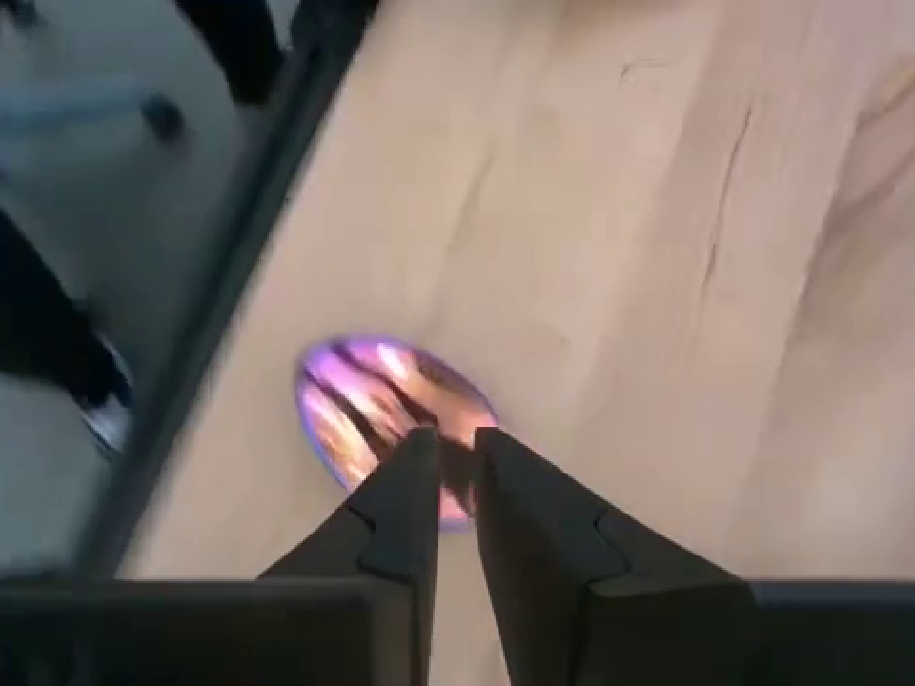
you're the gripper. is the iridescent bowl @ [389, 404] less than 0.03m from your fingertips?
no

